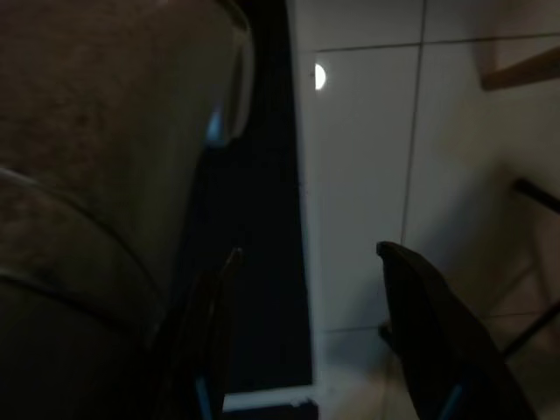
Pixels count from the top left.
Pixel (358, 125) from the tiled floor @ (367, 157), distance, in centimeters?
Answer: 7 cm.
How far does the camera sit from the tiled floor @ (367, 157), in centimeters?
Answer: 65 cm.
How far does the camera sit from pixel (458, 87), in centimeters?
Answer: 61 cm.
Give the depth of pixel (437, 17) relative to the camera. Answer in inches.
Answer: 22 in.
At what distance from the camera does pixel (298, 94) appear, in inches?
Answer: 23 in.
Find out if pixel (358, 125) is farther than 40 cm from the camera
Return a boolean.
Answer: True
